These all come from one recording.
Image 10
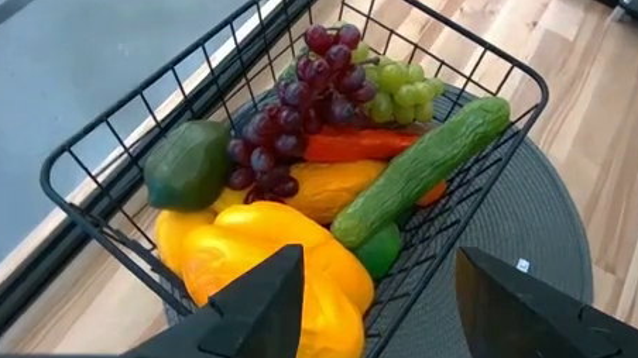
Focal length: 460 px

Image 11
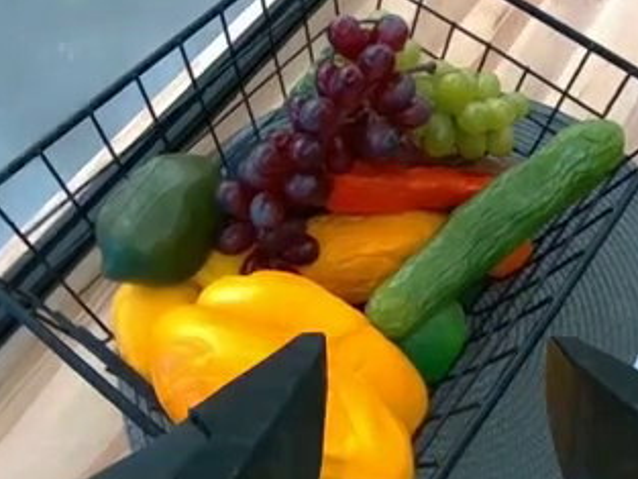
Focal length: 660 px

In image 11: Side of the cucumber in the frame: right.
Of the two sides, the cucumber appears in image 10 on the right.
